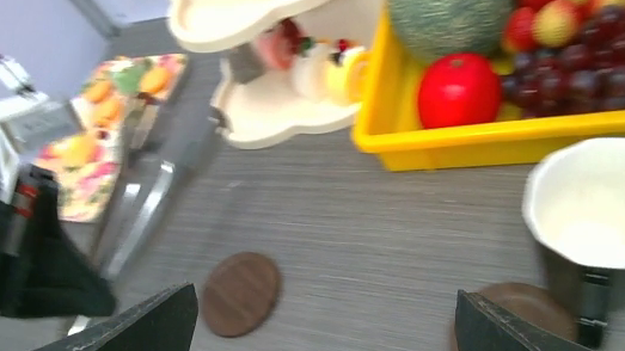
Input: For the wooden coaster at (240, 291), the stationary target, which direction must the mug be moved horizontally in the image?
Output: left
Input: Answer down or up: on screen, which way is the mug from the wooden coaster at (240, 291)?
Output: up
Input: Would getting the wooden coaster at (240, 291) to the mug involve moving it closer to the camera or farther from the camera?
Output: closer
